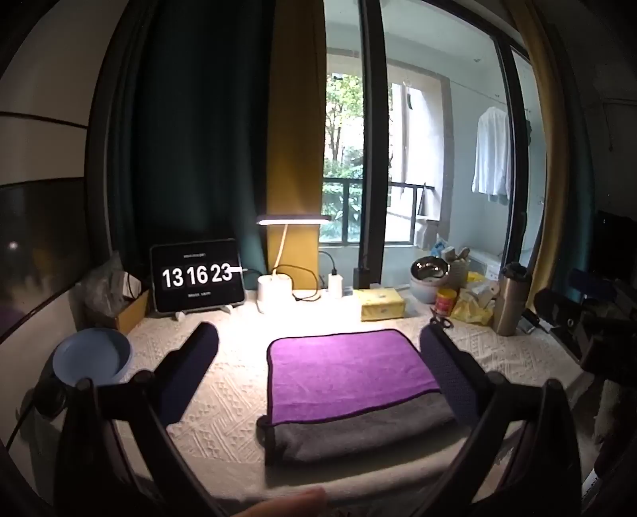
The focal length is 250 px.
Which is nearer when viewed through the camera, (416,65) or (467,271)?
(467,271)

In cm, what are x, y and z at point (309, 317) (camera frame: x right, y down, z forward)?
(-1.9, 15.4, 60.5)

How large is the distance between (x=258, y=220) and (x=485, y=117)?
7.204 feet

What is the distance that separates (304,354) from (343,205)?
6.802ft

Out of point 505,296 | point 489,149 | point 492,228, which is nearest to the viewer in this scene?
point 505,296

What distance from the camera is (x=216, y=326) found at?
1.730ft

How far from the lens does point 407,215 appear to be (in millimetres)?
2587

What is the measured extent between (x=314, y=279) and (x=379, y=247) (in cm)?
28.2

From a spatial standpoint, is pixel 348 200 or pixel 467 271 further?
pixel 348 200

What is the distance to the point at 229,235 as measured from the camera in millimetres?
649

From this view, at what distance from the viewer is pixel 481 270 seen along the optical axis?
2.012 m

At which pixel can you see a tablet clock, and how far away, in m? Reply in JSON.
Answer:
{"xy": [197, 275], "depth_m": 0.586}

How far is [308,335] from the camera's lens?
52.6cm

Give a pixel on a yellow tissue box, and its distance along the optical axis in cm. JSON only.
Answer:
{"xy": [382, 304], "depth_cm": 57.7}

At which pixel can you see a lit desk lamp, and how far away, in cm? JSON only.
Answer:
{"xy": [275, 286], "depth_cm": 63.6}

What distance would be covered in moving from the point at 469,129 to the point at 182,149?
266.9cm

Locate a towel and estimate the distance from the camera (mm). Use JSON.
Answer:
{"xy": [346, 370], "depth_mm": 407}

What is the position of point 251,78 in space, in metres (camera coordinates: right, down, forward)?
(-0.164, -0.448, 0.475)

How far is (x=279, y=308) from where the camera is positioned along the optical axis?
62.5 cm

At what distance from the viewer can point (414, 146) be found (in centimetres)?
257.8

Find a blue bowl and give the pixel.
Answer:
[94,358]

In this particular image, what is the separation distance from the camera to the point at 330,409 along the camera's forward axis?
1.038 ft
